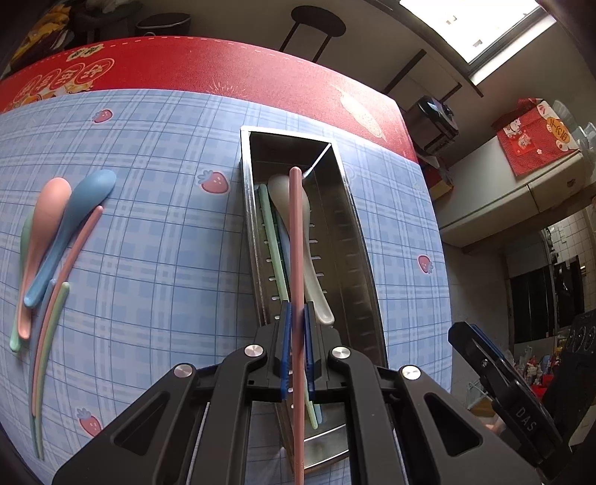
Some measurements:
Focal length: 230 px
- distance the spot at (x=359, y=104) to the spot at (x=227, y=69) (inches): 9.1
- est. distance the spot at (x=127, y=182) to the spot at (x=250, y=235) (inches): 5.2
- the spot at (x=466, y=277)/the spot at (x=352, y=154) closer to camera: spot at (x=352, y=154)
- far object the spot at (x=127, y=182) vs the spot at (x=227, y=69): spot at (x=227, y=69)
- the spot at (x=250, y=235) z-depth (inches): 5.8
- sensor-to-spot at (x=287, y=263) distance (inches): 7.4
